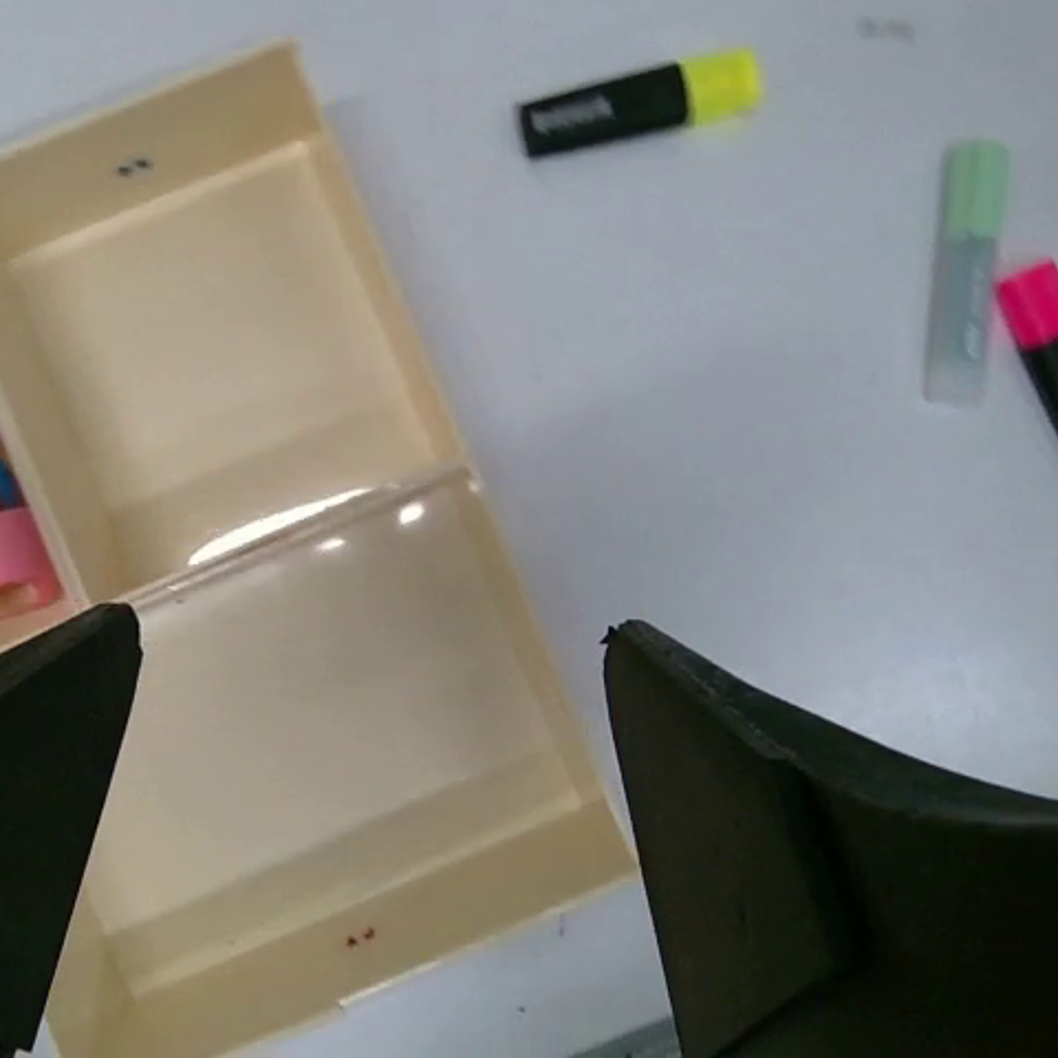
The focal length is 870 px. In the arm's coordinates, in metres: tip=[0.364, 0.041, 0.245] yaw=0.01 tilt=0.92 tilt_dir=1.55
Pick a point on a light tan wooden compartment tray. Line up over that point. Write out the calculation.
Light tan wooden compartment tray: pixel (353, 792)
Where the gripper would land: (365, 592)
Gap right in the image ≈ -0.005 m
Gap up in the image ≈ -0.088 m
Image right, in the arm's axes = (cos(yaw), sin(yaw)) = (cos(0.01), sin(0.01)) = (1.000, 0.010)
Image up, in the arm's axes = (-sin(yaw), cos(yaw)) = (-0.010, 1.000)
Move = gap right × image right + gap up × image up = -0.005 × (1.000, 0.010) + (-0.088) × (-0.010, 1.000) = (-0.004, -0.088) m
New position = tip + move = (0.364, 0.041) + (-0.004, -0.088) = (0.360, -0.047) m
Length of the move = √((-0.004)² + (-0.088)²) = 0.088 m
Lined up already (within 0.02 m)? 0.088 ≥ 0.02, so no
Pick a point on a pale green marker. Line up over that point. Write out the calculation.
Pale green marker: pixel (977, 166)
Where the gripper would land: (365, 592)
Gap right in the image ≈ 0.269 m
Gap up in the image ≈ 0.191 m
Image right, in the arm's axes = (cos(yaw), sin(yaw)) = (cos(0.01), sin(0.01)) = (1.000, 0.010)
Image up, in the arm's axes = (-sin(yaw), cos(yaw)) = (-0.010, 1.000)
Move = gap right × image right + gap up × image up = 0.269 × (1.000, 0.010) + 0.191 × (-0.010, 1.000) = (0.267, 0.194) m
New position = tip + move = (0.364, 0.041) + (0.267, 0.194) = (0.631, 0.235) m
Length of the move = √(0.267² + 0.194²) = 0.330 m
Lined up already (within 0.02 m)? 0.330 ≥ 0.02, so no
